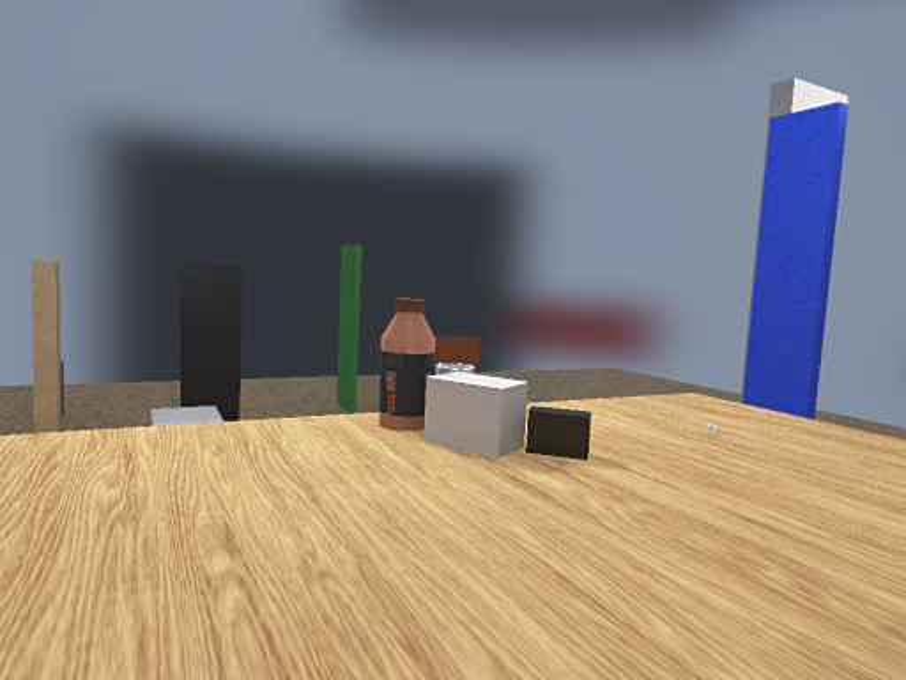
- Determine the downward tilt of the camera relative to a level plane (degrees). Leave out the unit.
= 5
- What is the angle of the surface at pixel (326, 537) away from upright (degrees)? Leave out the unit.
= 90
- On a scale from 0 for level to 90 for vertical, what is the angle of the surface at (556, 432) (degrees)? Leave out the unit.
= 90
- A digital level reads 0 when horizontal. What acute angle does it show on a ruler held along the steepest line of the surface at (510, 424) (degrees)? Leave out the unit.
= 90
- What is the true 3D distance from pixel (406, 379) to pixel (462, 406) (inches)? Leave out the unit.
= 3
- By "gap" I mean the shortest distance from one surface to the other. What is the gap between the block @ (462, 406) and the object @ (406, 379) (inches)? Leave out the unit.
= 1
